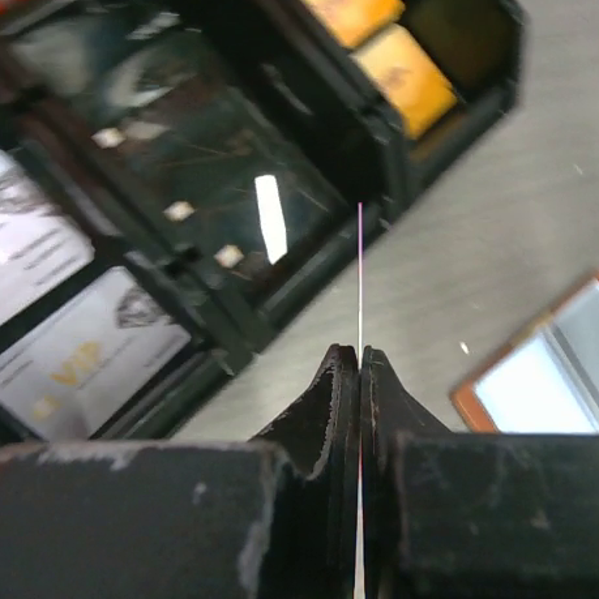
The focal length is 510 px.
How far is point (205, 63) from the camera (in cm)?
30.0
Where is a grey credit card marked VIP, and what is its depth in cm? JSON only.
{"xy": [82, 364], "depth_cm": 26.5}
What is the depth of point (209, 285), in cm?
22.0
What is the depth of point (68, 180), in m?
0.210
